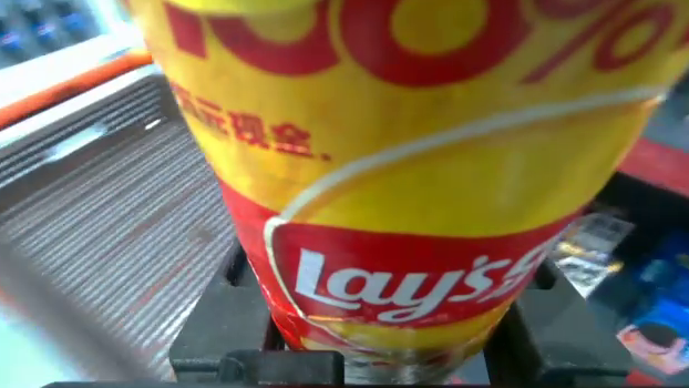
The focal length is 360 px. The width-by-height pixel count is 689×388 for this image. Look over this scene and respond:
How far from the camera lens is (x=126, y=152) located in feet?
1.784

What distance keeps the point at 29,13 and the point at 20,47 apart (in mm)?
113

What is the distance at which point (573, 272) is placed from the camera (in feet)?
2.071

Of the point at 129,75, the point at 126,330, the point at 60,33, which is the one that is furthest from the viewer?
the point at 60,33

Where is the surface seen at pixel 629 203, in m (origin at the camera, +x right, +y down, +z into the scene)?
(0.558, 0.018, 0.722)

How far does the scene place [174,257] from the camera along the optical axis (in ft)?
1.475

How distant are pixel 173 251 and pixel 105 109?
24.8 cm

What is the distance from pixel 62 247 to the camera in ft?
1.481

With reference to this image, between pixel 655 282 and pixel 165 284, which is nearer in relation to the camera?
pixel 165 284

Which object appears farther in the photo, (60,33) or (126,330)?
(60,33)

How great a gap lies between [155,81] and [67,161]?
0.169 metres

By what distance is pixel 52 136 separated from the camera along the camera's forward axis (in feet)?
1.632

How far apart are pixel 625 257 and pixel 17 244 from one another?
1008 millimetres

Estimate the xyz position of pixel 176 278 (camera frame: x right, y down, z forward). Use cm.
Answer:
(-19.7, 9.9, 43.4)

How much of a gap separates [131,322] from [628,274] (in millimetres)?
863

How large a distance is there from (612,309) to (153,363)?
0.775 m

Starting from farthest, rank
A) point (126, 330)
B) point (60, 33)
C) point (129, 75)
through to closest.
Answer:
point (60, 33) → point (129, 75) → point (126, 330)

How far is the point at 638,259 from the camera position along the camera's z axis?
0.739 m

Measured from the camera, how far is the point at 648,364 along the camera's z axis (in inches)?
24.50

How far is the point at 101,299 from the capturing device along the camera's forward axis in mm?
413

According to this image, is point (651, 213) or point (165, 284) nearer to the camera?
point (165, 284)

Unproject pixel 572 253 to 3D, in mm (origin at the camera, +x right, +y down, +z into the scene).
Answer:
(387, 101, 627)

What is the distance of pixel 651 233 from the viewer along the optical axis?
0.723 metres
